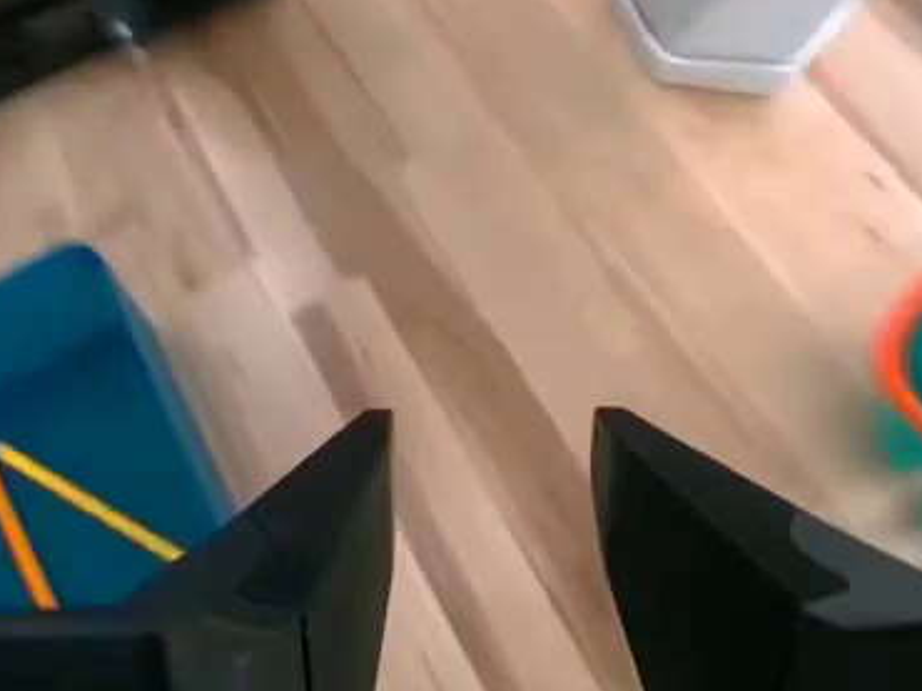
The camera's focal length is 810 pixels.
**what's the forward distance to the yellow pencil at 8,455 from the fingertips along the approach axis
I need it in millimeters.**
Roughly 261 mm ahead of the tips.

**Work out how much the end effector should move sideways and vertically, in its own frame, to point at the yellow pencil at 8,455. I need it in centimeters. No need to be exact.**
To line the gripper up with the yellow pencil at 8,455 in its own frame, it should move 22 cm to the left and 16 cm down.

